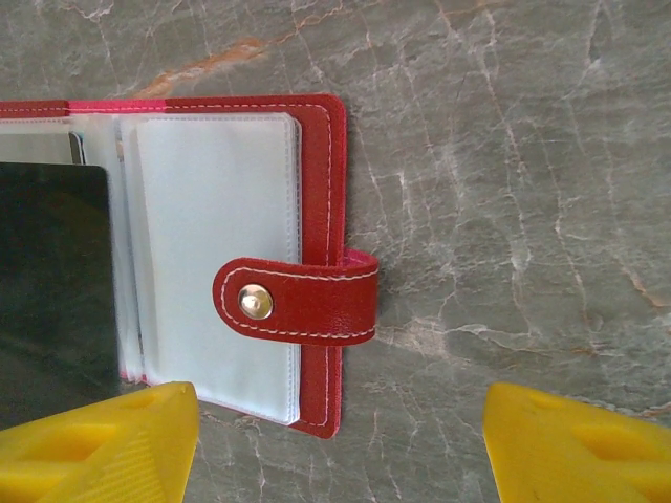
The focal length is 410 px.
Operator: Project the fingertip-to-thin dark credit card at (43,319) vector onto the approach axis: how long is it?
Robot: 3.6 cm
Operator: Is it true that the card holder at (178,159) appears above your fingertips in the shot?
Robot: Yes
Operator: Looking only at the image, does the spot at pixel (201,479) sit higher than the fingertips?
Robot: No
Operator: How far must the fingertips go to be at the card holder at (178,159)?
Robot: 8.4 cm
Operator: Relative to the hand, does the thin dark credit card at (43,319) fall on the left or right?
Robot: Left
